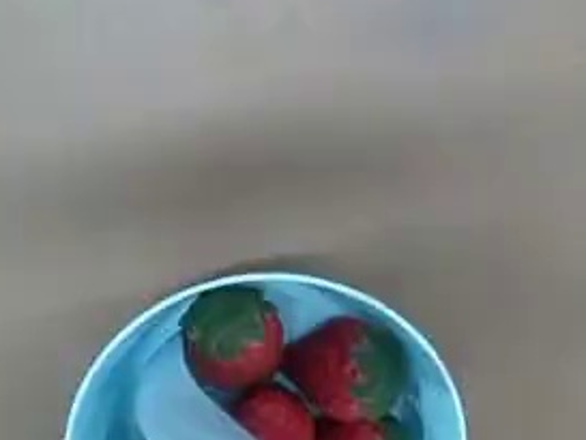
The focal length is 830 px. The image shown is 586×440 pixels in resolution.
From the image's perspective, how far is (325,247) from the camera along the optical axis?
0.924 feet

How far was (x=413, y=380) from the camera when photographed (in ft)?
0.87

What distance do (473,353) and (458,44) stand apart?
10.8 cm

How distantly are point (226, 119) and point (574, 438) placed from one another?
17.3 cm

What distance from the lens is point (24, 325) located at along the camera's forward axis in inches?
11.04

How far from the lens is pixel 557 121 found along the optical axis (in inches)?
10.95

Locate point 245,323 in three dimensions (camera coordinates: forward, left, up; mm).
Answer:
(246, 14, -31)

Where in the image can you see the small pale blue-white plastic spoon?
[200, 423]

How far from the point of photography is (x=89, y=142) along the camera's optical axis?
27.0 centimetres

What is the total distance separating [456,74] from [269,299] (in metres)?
0.10

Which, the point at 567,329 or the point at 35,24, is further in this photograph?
the point at 567,329

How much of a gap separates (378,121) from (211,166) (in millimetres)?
57

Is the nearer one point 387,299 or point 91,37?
point 91,37

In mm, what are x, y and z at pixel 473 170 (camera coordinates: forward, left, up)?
(280, -61, 17)

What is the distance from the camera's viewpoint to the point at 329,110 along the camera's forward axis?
273mm

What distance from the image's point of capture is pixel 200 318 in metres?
0.25

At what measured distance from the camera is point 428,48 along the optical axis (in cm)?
27.1
